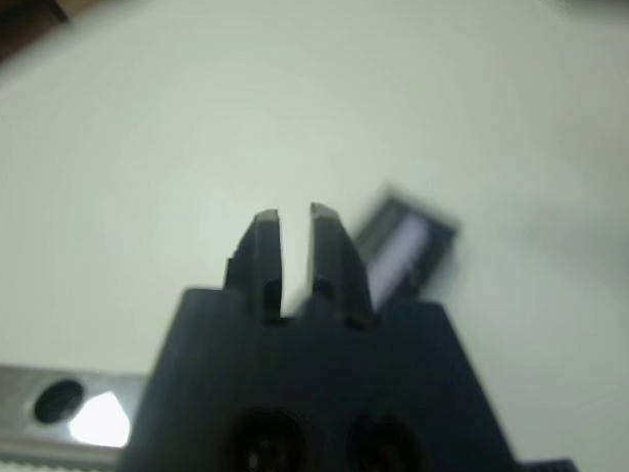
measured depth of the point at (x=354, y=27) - 37.3 centimetres.
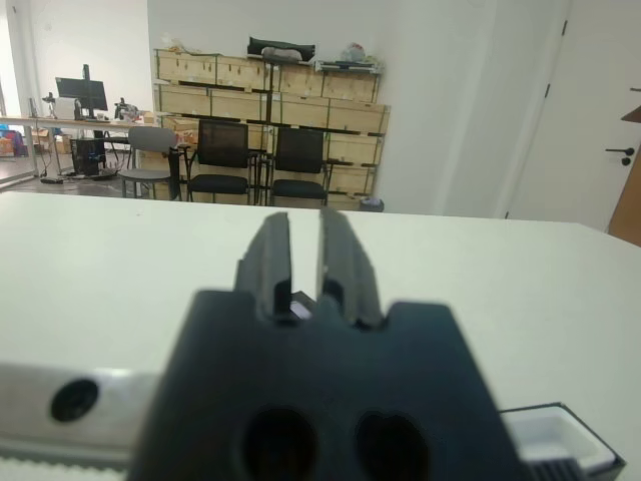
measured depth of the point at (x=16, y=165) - 329.9 centimetres.
